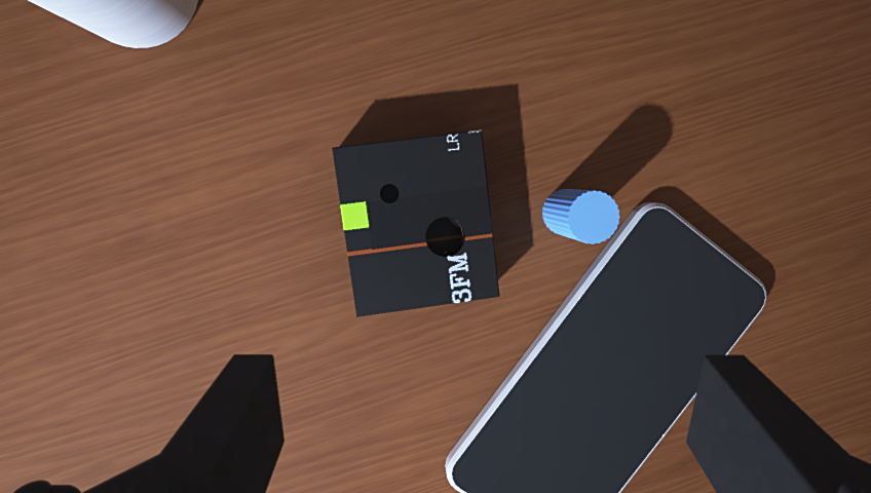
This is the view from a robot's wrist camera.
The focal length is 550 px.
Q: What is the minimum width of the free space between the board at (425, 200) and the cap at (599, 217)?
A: 2.5 cm.
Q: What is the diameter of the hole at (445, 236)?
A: 1.5 cm.
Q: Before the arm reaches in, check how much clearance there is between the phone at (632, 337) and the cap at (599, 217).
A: 1.3 cm.
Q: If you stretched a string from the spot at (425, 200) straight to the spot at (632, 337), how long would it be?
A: 10.4 cm.
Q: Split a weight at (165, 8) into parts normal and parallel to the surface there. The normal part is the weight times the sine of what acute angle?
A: 0 deg.
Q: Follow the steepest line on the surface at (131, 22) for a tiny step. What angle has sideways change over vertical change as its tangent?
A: 0 deg.
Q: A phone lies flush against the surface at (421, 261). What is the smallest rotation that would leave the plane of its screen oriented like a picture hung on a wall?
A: 90 deg.
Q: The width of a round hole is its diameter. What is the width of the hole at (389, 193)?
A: 0.7 cm.
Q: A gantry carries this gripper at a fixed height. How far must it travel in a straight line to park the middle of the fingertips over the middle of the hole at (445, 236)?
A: 2.2 cm.
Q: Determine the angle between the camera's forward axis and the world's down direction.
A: 9 deg.
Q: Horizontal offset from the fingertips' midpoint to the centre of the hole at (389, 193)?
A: 4.2 cm.
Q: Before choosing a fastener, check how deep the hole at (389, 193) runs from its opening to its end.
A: 0.7 cm.
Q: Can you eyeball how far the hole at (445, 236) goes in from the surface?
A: 1.0 cm.
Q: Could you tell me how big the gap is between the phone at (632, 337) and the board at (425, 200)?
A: 2.8 cm.
